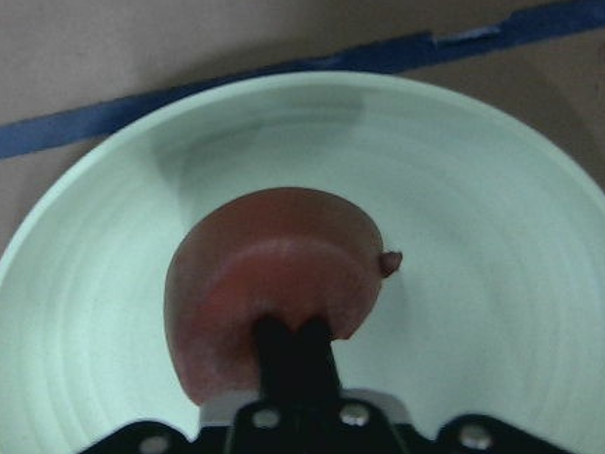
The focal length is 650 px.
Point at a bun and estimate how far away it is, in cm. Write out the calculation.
Pixel: (264, 263)
Opposite edges: (166, 341), (371, 221)
Apparent span = sqrt((371 - 166)^2 + (341 - 221)^2) = 238 px
True span: about 6.0 cm
Depth = focal length * true span / apparent span = 650 * 6.0 / 238 = 16.4 cm
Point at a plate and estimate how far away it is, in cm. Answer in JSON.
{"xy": [514, 214], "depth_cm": 19.0}
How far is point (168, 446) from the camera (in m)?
0.10
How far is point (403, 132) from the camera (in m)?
0.18
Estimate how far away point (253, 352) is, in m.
0.15
